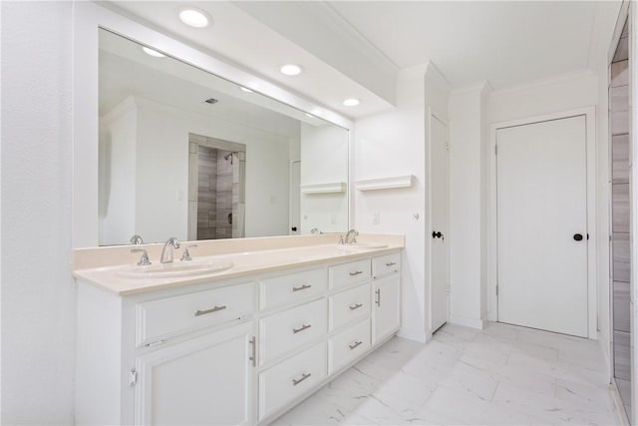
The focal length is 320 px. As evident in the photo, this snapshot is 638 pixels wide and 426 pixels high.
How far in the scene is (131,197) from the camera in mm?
1614

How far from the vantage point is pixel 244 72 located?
2.04 metres

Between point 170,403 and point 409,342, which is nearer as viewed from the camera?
point 170,403

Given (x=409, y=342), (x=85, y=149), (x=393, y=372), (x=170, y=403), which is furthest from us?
(x=409, y=342)

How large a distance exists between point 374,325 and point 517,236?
1821 mm

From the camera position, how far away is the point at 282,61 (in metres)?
1.97

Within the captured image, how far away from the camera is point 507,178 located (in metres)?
3.16

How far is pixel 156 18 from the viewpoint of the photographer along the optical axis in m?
1.54

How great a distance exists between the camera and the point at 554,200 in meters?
2.93

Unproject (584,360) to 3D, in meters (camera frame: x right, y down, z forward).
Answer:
(1.98, 1.10, 2.35)

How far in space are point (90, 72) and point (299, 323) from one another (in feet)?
5.10

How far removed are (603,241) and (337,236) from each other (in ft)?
7.16

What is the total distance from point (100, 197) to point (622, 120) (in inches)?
113

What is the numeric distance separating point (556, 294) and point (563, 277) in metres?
0.17

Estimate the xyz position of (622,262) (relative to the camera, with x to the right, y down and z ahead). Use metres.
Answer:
(1.74, 0.29, 1.81)

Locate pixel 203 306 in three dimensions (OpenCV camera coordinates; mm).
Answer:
(-460, 374, 1259)

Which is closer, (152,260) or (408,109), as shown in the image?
(152,260)

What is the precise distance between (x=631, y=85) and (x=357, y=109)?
1.81 meters

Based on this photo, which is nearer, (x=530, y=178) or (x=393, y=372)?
(x=393, y=372)

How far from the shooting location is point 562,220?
9.52 feet

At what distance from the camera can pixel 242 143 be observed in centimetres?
217

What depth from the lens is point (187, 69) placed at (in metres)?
1.78

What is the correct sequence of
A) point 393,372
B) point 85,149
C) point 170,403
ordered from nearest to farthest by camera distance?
point 170,403
point 85,149
point 393,372
